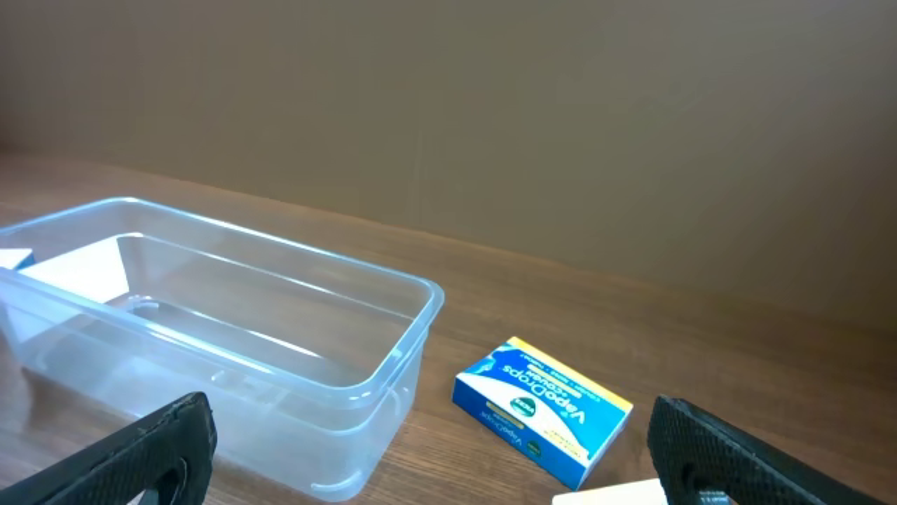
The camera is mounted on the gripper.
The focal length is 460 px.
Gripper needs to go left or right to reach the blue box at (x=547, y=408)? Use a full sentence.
The lateral correction needed for the blue box at (x=547, y=408) is to the right.
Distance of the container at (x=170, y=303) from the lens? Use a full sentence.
Looking through the camera, the container is about 0.427 m away.
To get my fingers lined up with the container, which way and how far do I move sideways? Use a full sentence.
The side offset from the fingertips to the container works out to 0.261 m left.
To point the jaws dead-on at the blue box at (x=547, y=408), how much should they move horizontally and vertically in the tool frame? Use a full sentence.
The sideways and vertical offset from the gripper's axis to the blue box at (x=547, y=408) is 0.074 m right and 0.170 m down.
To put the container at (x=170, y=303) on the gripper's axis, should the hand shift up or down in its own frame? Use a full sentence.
In the gripper's own frame, pointing straight at the container at (x=170, y=303) requires the gripper to move down.
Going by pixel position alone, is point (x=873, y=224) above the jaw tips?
Yes.
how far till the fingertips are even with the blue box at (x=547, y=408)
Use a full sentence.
Moving straight along its axis, the tool tip reaches the level of the blue box at (x=547, y=408) after 0.181 m.
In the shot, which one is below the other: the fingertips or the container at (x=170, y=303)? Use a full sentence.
The fingertips appear below the container at (x=170, y=303) in the shot.
